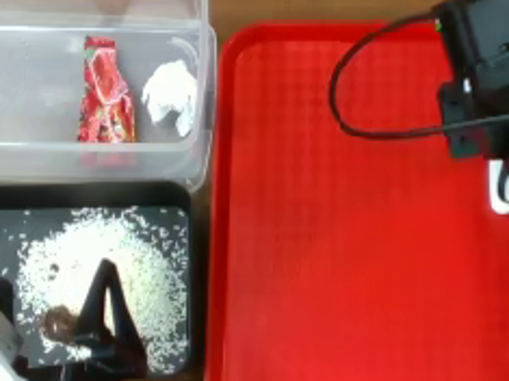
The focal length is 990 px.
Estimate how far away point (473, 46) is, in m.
0.72
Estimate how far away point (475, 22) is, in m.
0.71
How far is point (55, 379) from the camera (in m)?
0.67
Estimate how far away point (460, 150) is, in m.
0.85
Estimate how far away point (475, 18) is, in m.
0.71
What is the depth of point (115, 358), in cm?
69.3
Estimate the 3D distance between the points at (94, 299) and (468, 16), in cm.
33.5
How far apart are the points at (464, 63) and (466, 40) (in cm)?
1.8
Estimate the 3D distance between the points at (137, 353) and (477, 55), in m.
0.33
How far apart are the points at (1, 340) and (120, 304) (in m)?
0.11
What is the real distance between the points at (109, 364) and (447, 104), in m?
0.36
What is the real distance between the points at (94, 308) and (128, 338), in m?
0.04
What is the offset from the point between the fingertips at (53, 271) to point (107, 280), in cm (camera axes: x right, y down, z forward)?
4.8, 0.6, -3.0
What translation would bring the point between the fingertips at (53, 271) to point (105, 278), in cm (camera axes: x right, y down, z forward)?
4.7, 0.4, -3.2
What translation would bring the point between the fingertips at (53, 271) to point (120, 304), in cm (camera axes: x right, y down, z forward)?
5.6, 2.4, -2.2
